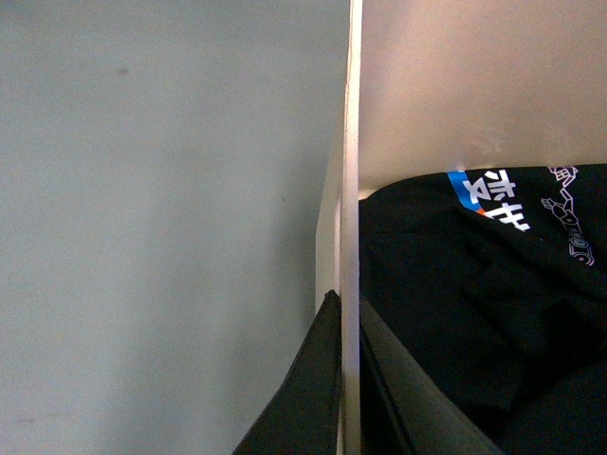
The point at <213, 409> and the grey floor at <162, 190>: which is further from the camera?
The grey floor at <162, 190>.
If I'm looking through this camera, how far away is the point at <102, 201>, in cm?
~43.1 centimetres.
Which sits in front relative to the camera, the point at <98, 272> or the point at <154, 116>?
The point at <98, 272>.
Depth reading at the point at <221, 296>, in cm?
~39.5 centimetres.
